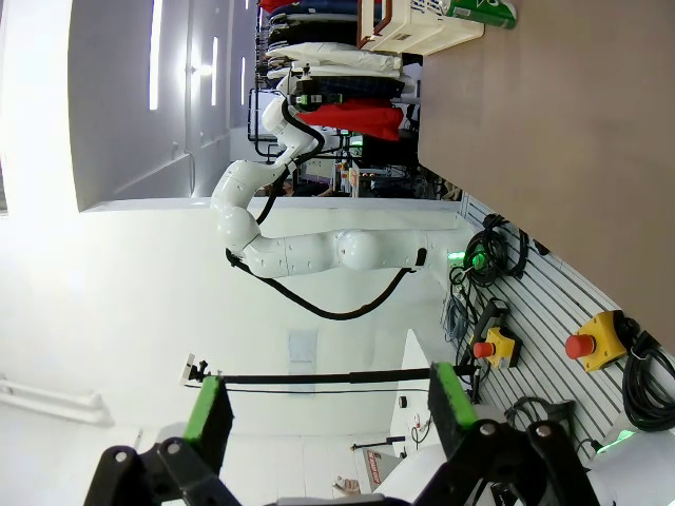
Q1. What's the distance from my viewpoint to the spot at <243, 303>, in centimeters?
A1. The camera is 201.0 centimeters from the spot at <243, 303>.

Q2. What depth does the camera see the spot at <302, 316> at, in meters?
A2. That's 2.070 meters.

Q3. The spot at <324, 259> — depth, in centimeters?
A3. 99.5 centimeters or so.

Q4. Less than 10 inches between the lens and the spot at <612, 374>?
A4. No.

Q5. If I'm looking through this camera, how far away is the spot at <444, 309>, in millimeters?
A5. I'd say 1265 millimeters.

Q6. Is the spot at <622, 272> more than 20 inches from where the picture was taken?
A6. No.

